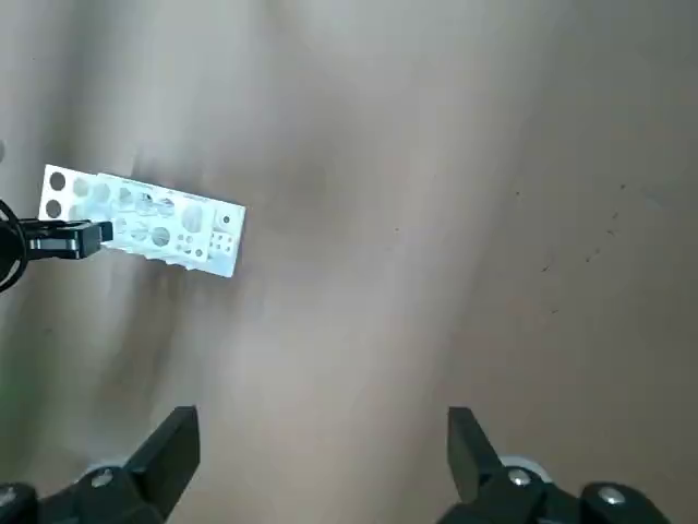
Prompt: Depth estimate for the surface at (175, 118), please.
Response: 57.1cm

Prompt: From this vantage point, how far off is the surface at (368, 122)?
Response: 53.8cm

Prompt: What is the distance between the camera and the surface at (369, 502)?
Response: 58.4cm

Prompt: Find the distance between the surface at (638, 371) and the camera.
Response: 52.2cm

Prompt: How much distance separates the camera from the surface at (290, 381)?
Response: 58.3cm

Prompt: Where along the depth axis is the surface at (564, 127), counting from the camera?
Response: 50.8cm

